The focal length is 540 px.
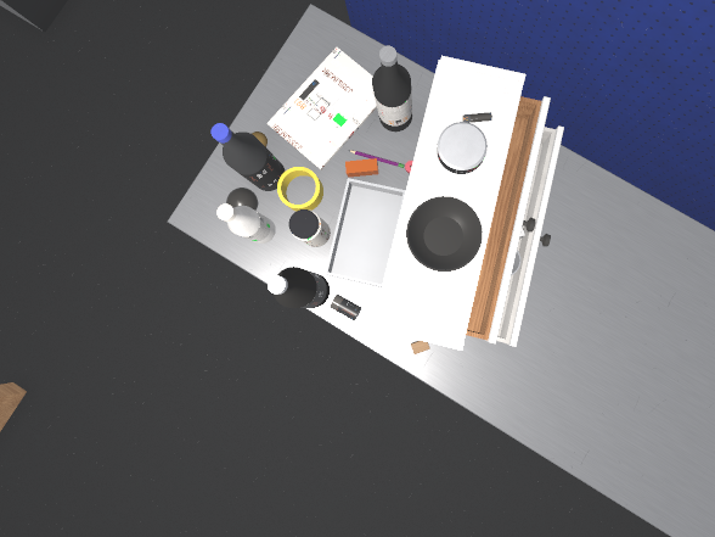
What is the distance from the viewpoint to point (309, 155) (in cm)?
120.8

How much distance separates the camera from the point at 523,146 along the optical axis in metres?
1.001

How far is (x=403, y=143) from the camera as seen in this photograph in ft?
3.931

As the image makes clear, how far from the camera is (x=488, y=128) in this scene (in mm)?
920

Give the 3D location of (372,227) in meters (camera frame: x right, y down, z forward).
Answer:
(0.035, -0.092, 1.189)

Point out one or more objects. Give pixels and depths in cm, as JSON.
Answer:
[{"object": "block", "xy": [361, 167], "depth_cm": 116.9}, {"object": "ball", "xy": [242, 197], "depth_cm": 116.4}, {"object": "jar", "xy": [309, 228], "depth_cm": 106.5}]

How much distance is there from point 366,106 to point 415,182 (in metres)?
0.356

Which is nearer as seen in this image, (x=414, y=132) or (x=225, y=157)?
(x=225, y=157)

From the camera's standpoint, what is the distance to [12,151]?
2239mm

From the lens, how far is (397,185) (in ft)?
3.913

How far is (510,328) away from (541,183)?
300 mm

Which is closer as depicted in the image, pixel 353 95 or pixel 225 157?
pixel 225 157

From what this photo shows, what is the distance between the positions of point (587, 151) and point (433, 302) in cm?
79.3

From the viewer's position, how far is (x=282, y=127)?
122.0 cm

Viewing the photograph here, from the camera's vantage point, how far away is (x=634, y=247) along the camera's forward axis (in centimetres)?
112.2

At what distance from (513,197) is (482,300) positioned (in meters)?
0.203

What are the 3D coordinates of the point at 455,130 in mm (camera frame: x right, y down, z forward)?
(167, -234, 892)
